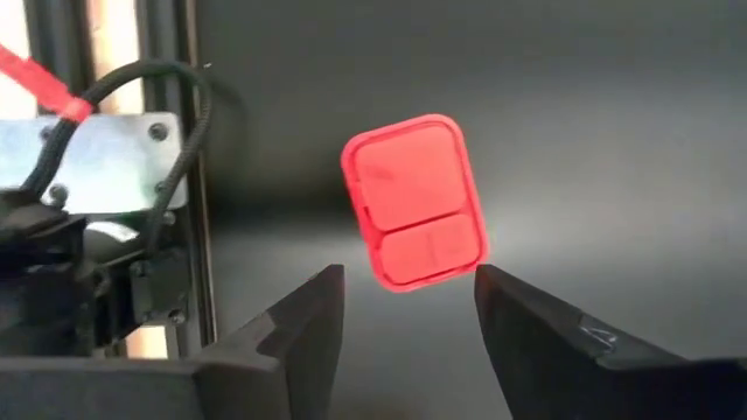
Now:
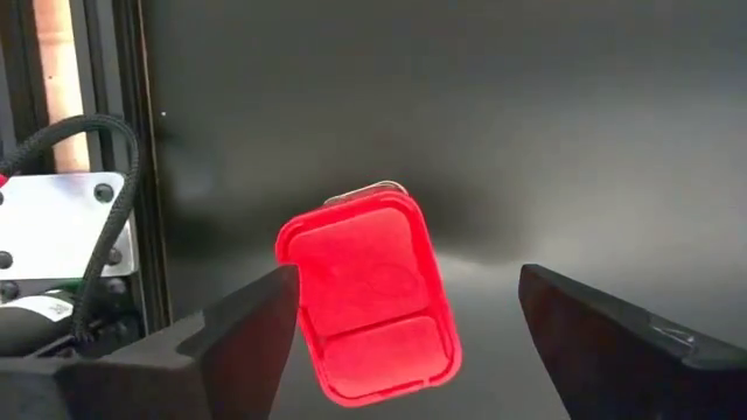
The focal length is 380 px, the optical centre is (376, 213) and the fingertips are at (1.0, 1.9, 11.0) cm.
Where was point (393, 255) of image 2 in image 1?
[440, 164]
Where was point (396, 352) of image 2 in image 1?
[438, 245]
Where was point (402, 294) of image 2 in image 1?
[445, 195]
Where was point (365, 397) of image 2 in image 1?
[412, 283]
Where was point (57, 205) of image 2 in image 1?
[114, 143]
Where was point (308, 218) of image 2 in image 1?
[372, 134]
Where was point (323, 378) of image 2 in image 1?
[379, 267]
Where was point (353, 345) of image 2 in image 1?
[403, 239]
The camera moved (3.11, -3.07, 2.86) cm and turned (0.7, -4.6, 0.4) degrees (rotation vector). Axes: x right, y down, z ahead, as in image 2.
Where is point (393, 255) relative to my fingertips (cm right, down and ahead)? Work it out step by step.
Same point in image 1: (440, 164)
Lens distortion: small
Without the rotation = (440, 164) rotated by (-0.7, 4.6, -0.4) degrees = (471, 167)
Parallax in y = 167 - 255 = -88 px
Pixels from centre = 167 - 213 = -46 px
Depth = (focal length × move down - pixels from centre × move ahead) / parallax = (380 × (-3.07) - (-46) × 2.86) / (-88) = (-1166.6 - (-131.56)) / (-88) = -1035.04 / (-88) = 11.8 cm
Right of the camera = (x - centre x) × depth / focal length = (393 - 376) × 11.8 / 380 = 0.5 cm
Down from the camera = (y - centre y) × depth / focal length = (255 - 213) × 11.8 / 380 = 1.3 cm
Offset = (right, down, depth) - fingertips = (0.5, 1.3, 11.8) - (1.0, 1.9, 11.0) = (-0.5, -0.6, 0.8) cm
Would closing now pinch that exact spot? maybe
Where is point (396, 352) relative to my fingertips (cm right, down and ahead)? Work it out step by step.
Same point in image 1: (438, 245)
Lens distortion: small
Without the rotation = (438, 245) rotated by (-0.7, 4.6, -0.4) degrees = (470, 250)
Parallax in y = 250 - 352 = -102 px
Pixels from centre = 250 - 213 = 37 px
Depth = (focal length × move down - pixels from centre × move ahead) / parallax = (380 × (-3.07) - 37 × 2.86) / (-102) = (-1166.6 - 105.82) / (-102) = -1272.42 / (-102) = 12.5 cm
Right of the camera = (x - centre x) × depth / focal length = (396 - 376) × 12.5 / 380 = 0.7 cm
Down from the camera = (y - centre y) × depth / focal length = (352 - 213) × 12.5 / 380 = 4.6 cm
Offset = (right, down, depth) - fingertips = (0.7, 4.6, 12.5) - (1.0, 1.9, 11.0) = (-0.3, 2.7, 1.5) cm
Would closing now pinch that exact spot? no
